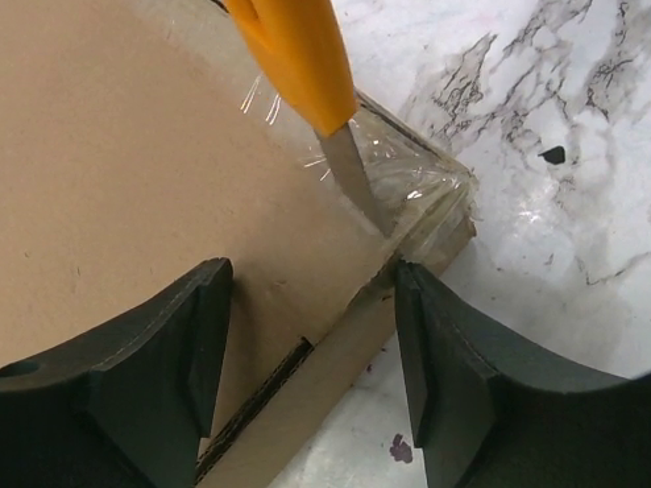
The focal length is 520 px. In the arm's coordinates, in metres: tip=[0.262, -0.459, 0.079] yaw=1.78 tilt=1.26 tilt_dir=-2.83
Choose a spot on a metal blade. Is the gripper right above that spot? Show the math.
Metal blade: at (365, 203)
Going straight down, the gripper lands at: (313, 274)
Gap right in the image ≈ 0.018 m
Gap up in the image ≈ 0.018 m
Image right, in the arm's axes = (cos(yaw), sin(yaw)) = (cos(1.78), sin(1.78)) = (-0.208, 0.978)
Image up, in the arm's axes = (-sin(yaw), cos(yaw)) = (-0.978, -0.208)
Move = gap right * image right + gap up * image up = 0.018 * (-0.208, 0.978) + 0.018 * (-0.978, -0.208) = (-0.021, 0.014) m
New position = tip + move = (0.262, -0.459) + (-0.021, 0.014) = (0.241, -0.445) m
Length of the move = sqrt((-0.021)^2 + 0.014^2) = 0.025 m
Lined up (within 0.02 m)? 0.025 >= 0.02, so no
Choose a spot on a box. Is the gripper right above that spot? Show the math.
Box: at (104, 144)
Going straight down, the gripper lands at: (313, 274)
Gap right in the image ≈ -0.078 m
Gap up in the image ≈ 0.051 m
Image right, in the arm's axes = (cos(yaw), sin(yaw)) = (cos(1.78), sin(1.78)) = (-0.208, 0.978)
Image up, in the arm's axes = (-sin(yaw), cos(yaw)) = (-0.978, -0.208)
Move = gap right * image right + gap up * image up = -0.078 * (-0.208, 0.978) + 0.051 * (-0.978, -0.208) = (-0.034, -0.087) m
New position = tip + move = (0.262, -0.459) + (-0.034, -0.087) = (0.228, -0.546) m
Length of the move = sqrt((-0.034)^2 + (-0.087)^2) = 0.093 m
Lined up (within 0.02 m)? 0.093 >= 0.02, so no
